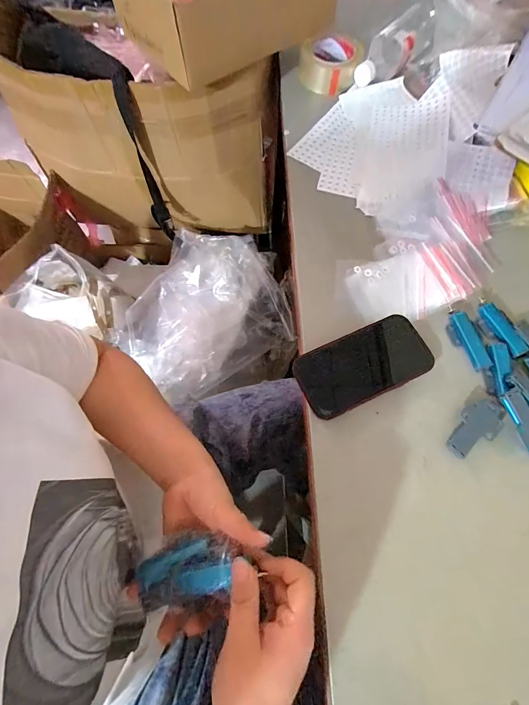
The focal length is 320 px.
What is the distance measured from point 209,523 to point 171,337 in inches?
20.94

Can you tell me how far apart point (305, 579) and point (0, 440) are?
0.810ft

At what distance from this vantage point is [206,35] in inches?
19.93

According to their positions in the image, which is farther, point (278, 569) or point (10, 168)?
point (10, 168)

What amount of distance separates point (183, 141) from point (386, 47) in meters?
0.397

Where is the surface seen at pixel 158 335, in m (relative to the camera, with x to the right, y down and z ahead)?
(-0.253, -0.042, 0.777)

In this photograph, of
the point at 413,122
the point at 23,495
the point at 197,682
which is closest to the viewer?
the point at 23,495

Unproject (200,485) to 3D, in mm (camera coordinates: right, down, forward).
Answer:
(-63, 132, 321)

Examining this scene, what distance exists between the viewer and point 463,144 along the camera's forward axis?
52.7 centimetres

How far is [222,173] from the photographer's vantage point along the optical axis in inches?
27.38

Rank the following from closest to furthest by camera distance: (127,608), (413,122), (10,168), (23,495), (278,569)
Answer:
(23,495)
(278,569)
(127,608)
(413,122)
(10,168)

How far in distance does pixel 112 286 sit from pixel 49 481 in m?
0.603

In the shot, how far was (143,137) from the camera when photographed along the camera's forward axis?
0.615m

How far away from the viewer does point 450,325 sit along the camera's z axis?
16.77 inches

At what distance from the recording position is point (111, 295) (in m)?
0.731

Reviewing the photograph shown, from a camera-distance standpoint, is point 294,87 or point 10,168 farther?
point 10,168

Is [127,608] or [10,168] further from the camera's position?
[10,168]

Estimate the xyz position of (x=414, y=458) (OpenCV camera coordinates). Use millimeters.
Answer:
(168, 118, 364)

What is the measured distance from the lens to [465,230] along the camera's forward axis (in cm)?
48.0

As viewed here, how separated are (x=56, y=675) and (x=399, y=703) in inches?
11.46

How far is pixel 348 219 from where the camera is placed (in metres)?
0.503

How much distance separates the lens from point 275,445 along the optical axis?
54.8 cm

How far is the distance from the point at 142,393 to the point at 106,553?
16.1cm
